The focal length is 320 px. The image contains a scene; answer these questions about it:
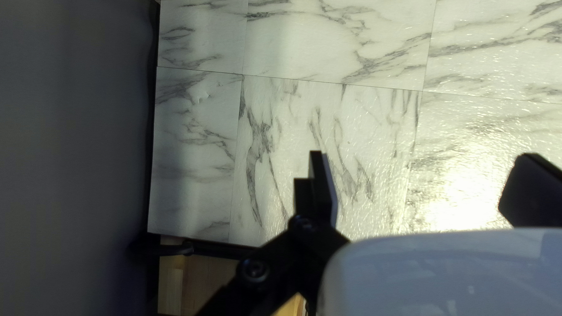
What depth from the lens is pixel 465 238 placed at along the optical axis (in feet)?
0.249

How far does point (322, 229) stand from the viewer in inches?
3.92

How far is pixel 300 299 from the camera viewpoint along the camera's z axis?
600mm

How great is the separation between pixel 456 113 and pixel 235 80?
37.9cm

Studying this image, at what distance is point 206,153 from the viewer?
0.577 meters

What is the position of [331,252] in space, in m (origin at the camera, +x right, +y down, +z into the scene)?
(0.014, 0.024, 0.089)

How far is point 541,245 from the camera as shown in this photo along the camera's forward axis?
7.3 centimetres

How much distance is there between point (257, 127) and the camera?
56.3 cm

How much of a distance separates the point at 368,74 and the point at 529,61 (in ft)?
0.830

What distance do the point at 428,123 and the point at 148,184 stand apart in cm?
51.3

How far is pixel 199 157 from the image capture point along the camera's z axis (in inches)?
22.81

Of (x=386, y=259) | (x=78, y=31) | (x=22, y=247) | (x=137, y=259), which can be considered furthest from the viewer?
(x=137, y=259)

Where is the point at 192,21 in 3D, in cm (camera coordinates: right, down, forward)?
(-15.6, -25.3, 55.2)

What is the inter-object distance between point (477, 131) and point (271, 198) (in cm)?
36.8

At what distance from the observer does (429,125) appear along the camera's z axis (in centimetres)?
53.5

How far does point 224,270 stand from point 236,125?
0.277 metres

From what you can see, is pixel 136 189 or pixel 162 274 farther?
pixel 162 274

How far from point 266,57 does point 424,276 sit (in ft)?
1.733

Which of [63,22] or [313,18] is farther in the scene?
[313,18]

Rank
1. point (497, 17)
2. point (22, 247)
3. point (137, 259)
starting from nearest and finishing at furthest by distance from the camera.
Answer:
1. point (22, 247)
2. point (497, 17)
3. point (137, 259)

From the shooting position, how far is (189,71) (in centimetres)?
56.3

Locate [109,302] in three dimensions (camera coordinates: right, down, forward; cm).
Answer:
(-29.9, 23.7, 54.6)

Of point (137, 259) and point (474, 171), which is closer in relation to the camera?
point (474, 171)
